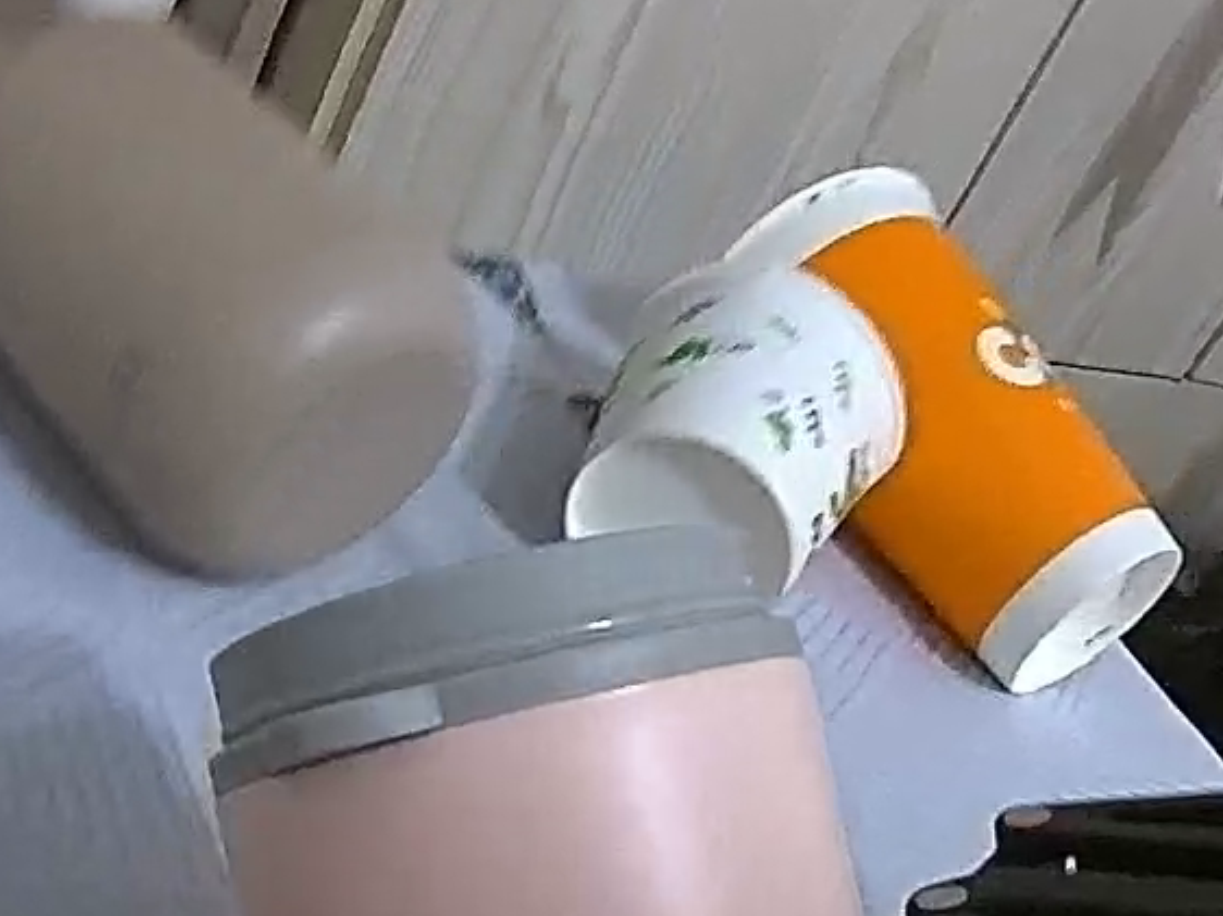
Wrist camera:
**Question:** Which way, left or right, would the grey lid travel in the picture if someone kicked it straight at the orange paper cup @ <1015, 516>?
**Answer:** right

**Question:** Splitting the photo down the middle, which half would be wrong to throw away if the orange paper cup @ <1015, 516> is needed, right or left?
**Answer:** right

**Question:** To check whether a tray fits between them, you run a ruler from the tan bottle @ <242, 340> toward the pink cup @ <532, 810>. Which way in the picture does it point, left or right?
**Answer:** right

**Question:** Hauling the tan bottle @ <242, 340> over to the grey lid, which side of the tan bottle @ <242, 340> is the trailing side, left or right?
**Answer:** left

